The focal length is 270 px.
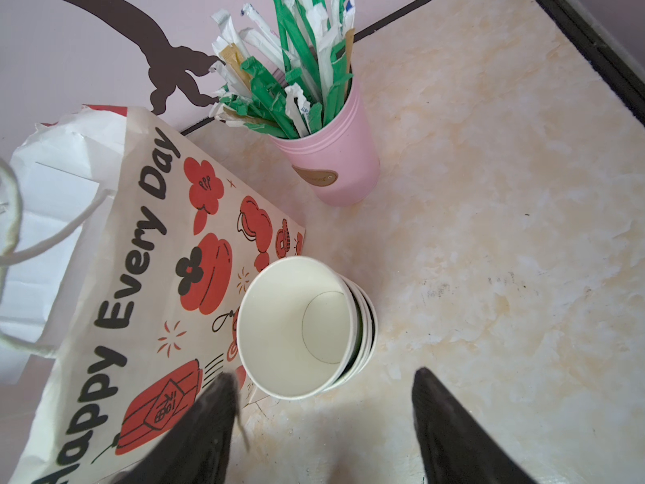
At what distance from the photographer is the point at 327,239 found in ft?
1.258

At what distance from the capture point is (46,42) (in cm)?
40.3

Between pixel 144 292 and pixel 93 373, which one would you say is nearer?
pixel 93 373

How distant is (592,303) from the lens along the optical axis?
270 millimetres

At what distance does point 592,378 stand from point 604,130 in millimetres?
250

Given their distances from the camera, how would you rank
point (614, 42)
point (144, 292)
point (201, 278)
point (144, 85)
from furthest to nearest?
point (144, 85) > point (614, 42) > point (201, 278) > point (144, 292)

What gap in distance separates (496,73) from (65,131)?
18.95 inches

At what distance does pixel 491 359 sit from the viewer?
0.287 metres

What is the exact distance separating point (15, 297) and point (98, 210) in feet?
0.260

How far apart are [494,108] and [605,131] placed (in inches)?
4.57

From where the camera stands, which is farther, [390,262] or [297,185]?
[297,185]

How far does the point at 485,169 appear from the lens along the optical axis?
1.093 feet

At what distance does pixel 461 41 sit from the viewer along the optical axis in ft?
1.273

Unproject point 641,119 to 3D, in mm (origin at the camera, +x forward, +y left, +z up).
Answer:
(295, -354, 128)

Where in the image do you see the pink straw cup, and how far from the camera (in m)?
(332, 168), 0.294 m

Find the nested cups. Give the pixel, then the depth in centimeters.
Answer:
[294,326], 26.3 centimeters

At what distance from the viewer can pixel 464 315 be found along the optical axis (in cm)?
30.5

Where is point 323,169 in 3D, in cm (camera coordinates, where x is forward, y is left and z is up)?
(29.4, -0.1, 7.5)

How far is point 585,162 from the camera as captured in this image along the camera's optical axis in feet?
0.982
